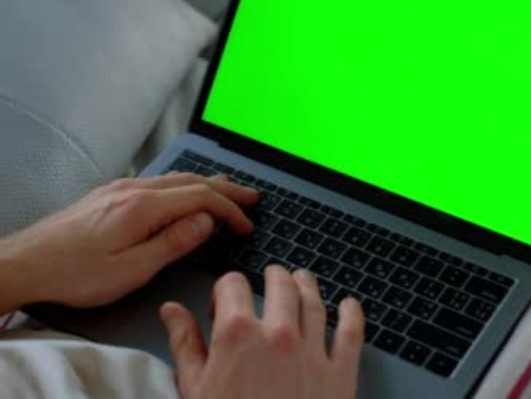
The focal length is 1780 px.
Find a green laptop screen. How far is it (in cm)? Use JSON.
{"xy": [416, 67], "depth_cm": 131.4}
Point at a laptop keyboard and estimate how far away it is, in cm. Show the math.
Pixel: (359, 268)
Opposite edges: (168, 169), (483, 326)
Apparent size = sqrt((483 - 168)^2 + (326 - 169)^2) = 352 px
True size: about 25.1 cm
Distance from the camera = focal length * true size / apparent size = 1780 * 25.1 / 352 = 126.9 cm
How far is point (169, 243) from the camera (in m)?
1.254
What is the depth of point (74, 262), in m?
1.235
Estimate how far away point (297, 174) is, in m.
1.360
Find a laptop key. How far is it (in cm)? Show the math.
Pixel: (439, 339)
Opposite edges: (409, 327), (468, 350)
Apparent size = sqrt((468 - 409)^2 + (350 - 327)^2) = 63 px
True size: about 4.3 cm
Distance from the camera = focal length * true size / apparent size = 1780 * 4.3 / 63 = 121.5 cm
